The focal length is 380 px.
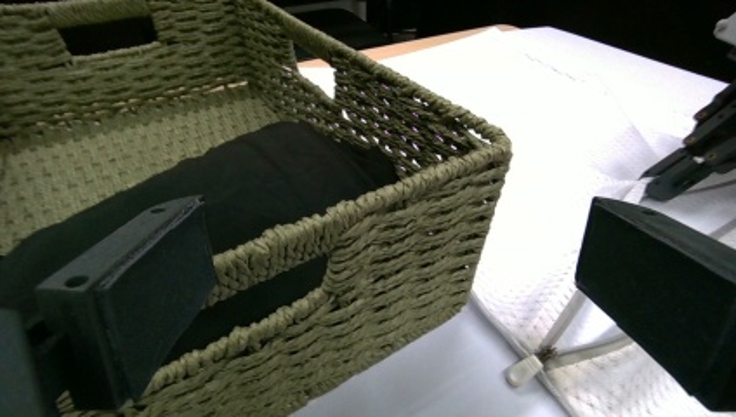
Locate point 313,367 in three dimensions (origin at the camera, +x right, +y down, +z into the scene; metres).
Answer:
(-0.026, 0.075, 0.178)

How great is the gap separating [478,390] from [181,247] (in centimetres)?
18.0

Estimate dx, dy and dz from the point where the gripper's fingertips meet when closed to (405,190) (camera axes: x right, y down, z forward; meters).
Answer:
(0.003, -0.008, 0.021)

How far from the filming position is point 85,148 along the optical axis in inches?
13.83

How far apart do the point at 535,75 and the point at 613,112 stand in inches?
4.72

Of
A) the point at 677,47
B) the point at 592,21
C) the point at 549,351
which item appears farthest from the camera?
the point at 592,21

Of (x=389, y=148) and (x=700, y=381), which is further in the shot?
(x=389, y=148)

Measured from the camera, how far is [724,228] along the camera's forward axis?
29.3 centimetres

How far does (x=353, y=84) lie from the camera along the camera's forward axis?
9.61 inches

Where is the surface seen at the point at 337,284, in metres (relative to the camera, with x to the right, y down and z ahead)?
(-0.012, 0.030, 0.150)

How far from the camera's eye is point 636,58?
581 millimetres

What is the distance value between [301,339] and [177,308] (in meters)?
0.093

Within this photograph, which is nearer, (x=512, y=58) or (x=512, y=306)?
(x=512, y=306)

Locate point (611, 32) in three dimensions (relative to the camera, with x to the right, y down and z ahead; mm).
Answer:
(603, -437, 923)

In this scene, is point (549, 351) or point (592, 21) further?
point (592, 21)

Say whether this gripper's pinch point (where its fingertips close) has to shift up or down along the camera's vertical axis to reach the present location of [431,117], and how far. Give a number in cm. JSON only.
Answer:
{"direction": "up", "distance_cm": 4.7}

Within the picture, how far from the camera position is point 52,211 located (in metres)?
0.288

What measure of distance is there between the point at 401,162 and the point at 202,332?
0.142m

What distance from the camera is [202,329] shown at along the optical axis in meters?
0.145

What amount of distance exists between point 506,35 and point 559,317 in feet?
1.848

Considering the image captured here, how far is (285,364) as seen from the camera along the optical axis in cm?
16.6

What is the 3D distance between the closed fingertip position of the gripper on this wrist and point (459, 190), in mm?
50

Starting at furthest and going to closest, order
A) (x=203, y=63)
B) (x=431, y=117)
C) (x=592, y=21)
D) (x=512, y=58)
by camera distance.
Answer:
(x=592, y=21), (x=512, y=58), (x=203, y=63), (x=431, y=117)

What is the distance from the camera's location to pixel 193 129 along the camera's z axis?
14.93 inches

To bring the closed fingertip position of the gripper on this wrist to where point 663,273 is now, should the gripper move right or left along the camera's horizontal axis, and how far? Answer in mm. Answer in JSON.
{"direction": "right", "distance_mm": 47}

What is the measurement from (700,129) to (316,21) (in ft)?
4.516

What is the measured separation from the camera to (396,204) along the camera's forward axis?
13.9 cm
